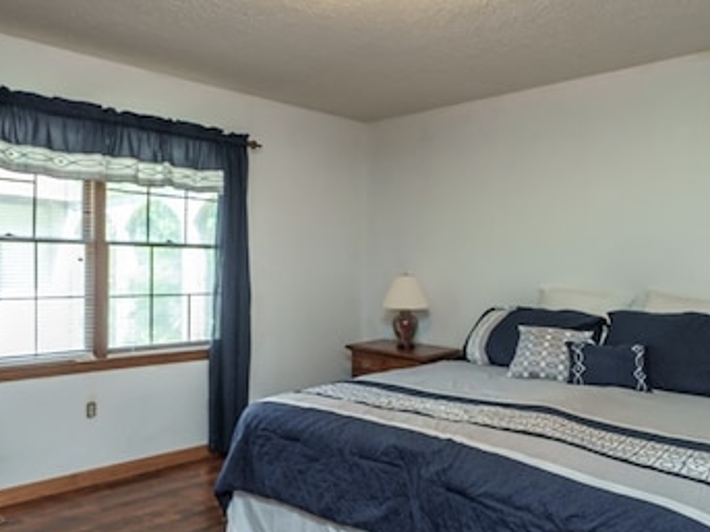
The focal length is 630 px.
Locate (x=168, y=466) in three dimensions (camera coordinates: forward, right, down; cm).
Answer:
(379, -114, 122)

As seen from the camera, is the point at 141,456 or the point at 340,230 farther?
the point at 340,230

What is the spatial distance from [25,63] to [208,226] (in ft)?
4.59

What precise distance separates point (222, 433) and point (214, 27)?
242 centimetres

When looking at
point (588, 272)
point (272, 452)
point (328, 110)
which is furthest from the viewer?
point (328, 110)

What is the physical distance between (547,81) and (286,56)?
1653 mm

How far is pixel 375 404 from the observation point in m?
2.65

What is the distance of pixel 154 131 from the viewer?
364cm

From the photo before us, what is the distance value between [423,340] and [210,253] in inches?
69.6

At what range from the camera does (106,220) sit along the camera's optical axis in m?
3.56

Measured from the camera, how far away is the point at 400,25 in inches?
119

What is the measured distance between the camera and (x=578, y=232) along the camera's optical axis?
3.95m

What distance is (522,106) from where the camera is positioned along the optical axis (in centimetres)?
420

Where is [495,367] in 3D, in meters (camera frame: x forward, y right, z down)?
(3.64, 0.79, 0.57)

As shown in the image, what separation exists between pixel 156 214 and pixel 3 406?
4.47 ft

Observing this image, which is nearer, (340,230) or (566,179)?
(566,179)

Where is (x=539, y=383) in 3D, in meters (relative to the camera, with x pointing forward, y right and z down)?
(3.13, 0.88, 0.57)

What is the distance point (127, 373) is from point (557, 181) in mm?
2879

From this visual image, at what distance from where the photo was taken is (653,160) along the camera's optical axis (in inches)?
144

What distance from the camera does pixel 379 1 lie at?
8.93ft

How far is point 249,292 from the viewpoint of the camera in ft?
13.5

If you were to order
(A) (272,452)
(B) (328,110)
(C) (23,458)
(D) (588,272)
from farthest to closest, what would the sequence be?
1. (B) (328,110)
2. (D) (588,272)
3. (C) (23,458)
4. (A) (272,452)

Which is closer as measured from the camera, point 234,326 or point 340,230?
point 234,326
